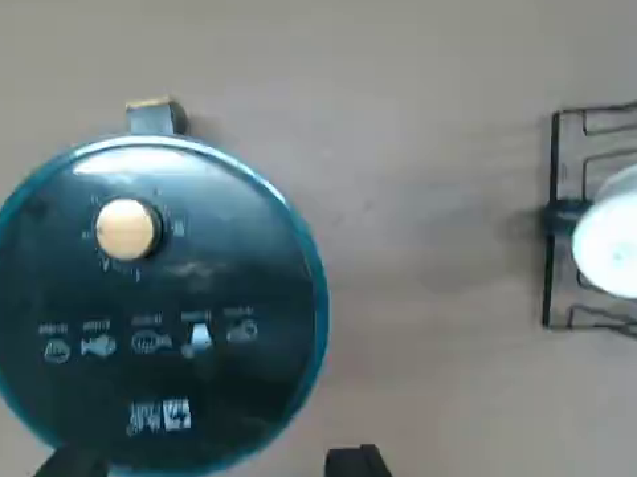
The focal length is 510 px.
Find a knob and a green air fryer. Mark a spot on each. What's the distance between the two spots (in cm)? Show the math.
Knob: pixel (127, 228), depth ≈ 27.0 cm
Green air fryer: pixel (150, 306), depth ≈ 29.7 cm
Gap across the image ≈ 4.2 cm
Depth gap = 29.7 − 27.0 = 2.7 cm
Total distance = √(gap across the image² + depth gap²) = √(4.2² + 2.7²) = 5.0 cm
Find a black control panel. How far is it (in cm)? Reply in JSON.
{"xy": [155, 331], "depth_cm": 30.0}
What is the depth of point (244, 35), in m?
0.514
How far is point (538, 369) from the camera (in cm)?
56.6
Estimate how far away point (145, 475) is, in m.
0.319
